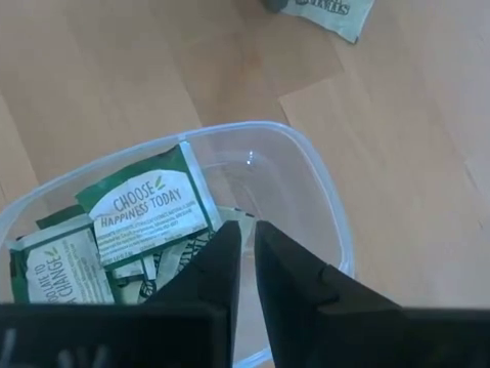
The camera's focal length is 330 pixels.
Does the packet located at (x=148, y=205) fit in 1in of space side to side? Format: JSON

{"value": false}

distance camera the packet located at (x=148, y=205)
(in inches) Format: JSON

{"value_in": 5.5}

